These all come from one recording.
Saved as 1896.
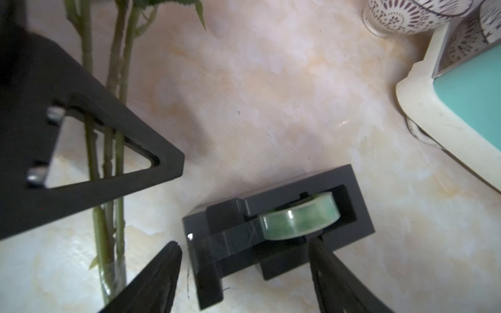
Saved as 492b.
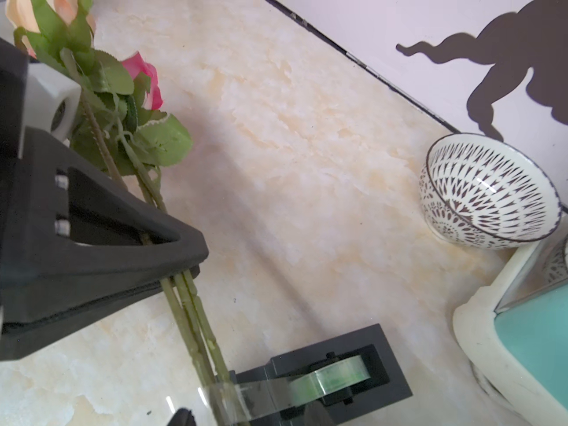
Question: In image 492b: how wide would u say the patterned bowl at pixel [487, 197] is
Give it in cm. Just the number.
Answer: 12.1

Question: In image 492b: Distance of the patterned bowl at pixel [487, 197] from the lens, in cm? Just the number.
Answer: 30.2

